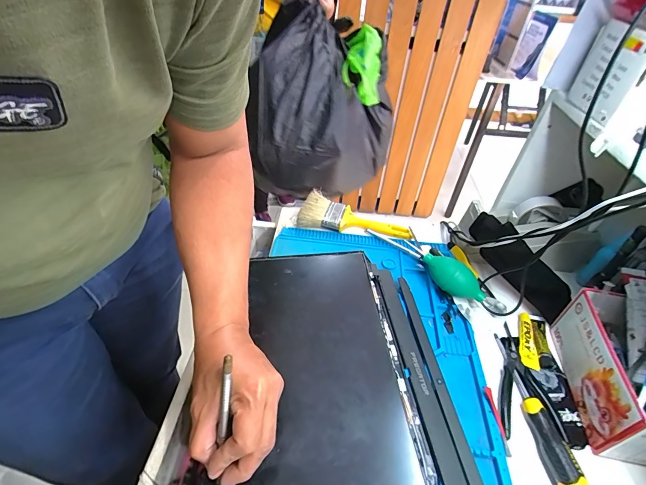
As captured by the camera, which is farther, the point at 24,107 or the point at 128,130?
the point at 128,130

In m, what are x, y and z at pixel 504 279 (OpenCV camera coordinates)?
(0.291, 0.059, 0.545)

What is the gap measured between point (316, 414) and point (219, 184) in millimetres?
288

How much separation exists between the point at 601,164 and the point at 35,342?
720 millimetres

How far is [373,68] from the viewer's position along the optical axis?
1.07 m

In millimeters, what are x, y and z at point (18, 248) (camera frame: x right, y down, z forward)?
(-210, 4, 235)

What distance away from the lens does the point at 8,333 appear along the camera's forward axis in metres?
0.38

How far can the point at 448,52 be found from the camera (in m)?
1.60

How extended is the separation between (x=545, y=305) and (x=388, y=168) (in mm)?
1437

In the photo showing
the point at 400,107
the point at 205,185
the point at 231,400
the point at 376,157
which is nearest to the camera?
the point at 231,400

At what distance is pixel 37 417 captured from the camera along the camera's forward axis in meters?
0.42

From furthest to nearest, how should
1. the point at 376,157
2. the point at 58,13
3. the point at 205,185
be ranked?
the point at 376,157
the point at 205,185
the point at 58,13

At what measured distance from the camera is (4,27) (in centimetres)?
15.3

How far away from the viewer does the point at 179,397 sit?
0.43m

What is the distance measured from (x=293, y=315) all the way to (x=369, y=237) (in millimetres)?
227

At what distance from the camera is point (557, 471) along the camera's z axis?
359 millimetres

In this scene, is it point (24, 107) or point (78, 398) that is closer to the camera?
point (24, 107)

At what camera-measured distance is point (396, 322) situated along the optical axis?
1.617 ft

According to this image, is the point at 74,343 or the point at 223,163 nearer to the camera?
the point at 223,163

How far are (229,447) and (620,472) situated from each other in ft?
1.39

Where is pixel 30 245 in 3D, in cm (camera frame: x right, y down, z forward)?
(-20.8, 0.2, 24.2)

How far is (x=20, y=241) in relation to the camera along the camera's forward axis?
0.778 feet

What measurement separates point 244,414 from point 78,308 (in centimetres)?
27.0
